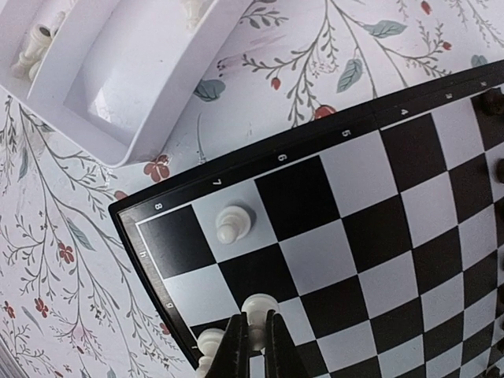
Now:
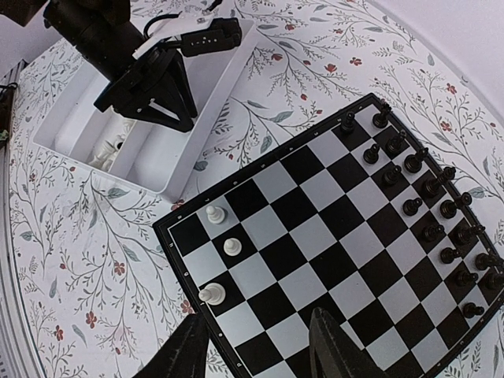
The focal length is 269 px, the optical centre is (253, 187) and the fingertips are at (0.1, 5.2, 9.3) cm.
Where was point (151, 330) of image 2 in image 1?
[119, 341]
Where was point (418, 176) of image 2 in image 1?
out of view
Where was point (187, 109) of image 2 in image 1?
out of view
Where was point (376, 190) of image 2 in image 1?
[492, 229]
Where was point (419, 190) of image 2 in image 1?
out of view
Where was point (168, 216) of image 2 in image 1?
[139, 197]
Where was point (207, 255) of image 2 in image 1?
[208, 286]
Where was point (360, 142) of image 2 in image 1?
[499, 140]
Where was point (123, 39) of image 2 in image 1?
out of view
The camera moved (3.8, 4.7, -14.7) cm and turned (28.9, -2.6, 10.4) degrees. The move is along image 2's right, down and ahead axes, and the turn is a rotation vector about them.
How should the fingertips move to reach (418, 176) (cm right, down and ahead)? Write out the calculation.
Match in image 1: out of view, so can't triangulate
Depth ≈ 23.6 cm
Right of the camera ≈ 16.7 cm
Down from the camera ≈ -1.1 cm
Offset = (right, down, depth) - fingertips = (16.7, -1.1, 23.6) - (0.1, 5.2, 9.3) = (16.6, -6.3, 14.3) cm
Is that point where the fingertips would close? no
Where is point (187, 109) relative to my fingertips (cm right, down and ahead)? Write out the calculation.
Match in image 1: out of view, so can't triangulate
Depth ≈ 29.2 cm
Right of the camera ≈ -7.4 cm
Down from the camera ≈ -8.8 cm
Offset = (right, down, depth) - fingertips = (-7.4, -8.8, 29.2) - (0.1, 5.2, 9.3) = (-7.5, -14.0, 19.9) cm
Is that point where the fingertips would close? no
